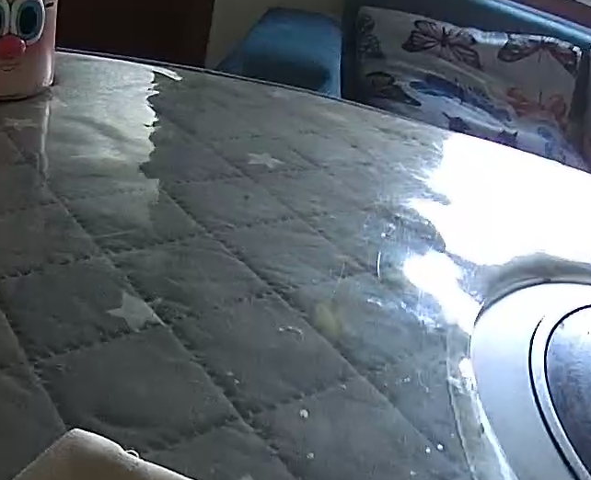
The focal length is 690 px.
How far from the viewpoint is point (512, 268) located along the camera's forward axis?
1.226 feet

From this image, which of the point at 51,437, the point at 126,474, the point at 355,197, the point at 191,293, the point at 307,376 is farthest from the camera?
the point at 355,197

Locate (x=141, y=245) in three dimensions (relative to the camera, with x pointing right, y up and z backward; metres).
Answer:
(-0.070, -0.002, -0.310)

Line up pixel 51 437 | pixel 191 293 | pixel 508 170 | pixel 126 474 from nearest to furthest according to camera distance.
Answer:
pixel 126 474, pixel 51 437, pixel 191 293, pixel 508 170

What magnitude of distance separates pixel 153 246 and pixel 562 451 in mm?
197

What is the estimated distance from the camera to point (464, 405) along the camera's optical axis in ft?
0.84

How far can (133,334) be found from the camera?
0.25 meters

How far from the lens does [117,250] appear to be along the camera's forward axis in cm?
30.1

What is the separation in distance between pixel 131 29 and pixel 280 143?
6.014 ft

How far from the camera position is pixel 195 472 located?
0.647 feet

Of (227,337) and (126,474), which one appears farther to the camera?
(227,337)

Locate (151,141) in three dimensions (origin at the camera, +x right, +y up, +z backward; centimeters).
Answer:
(-8.9, 6.4, -42.4)

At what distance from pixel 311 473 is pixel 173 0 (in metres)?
2.08

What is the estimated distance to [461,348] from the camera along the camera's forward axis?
29.0cm

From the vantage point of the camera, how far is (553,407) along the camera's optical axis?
0.27 m

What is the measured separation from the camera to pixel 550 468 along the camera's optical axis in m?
0.23

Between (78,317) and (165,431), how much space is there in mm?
68

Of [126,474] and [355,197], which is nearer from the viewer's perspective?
[126,474]

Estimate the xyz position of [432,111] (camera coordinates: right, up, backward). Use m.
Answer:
(0.316, 0.303, -1.558)

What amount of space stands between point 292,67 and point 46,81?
2.598 ft

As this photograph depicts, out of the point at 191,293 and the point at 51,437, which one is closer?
the point at 51,437

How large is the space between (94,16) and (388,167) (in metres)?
1.91

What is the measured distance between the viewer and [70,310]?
255 millimetres
